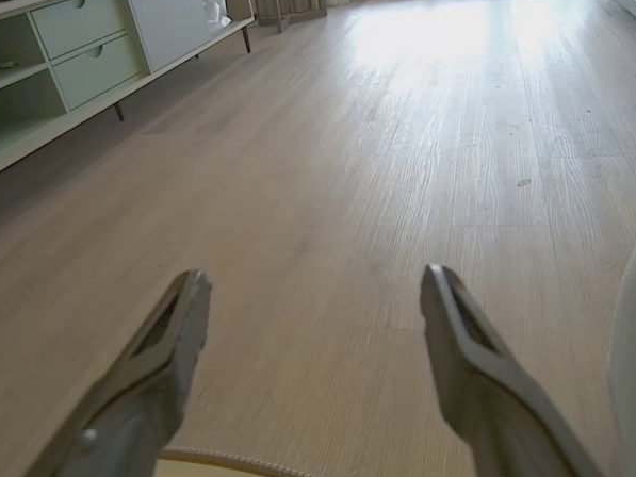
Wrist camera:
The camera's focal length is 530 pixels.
[INFO] range to the point at <587, 144>: 115.5 cm.
[INFO] dist the point at <86, 102> to the point at <587, 144>: 135.3 cm.
[INFO] the point at <549, 199> camera depth: 100.3 cm.
[INFO] proximity winner the point at <86, 102> vs the point at <430, 147>: The point at <430, 147>.
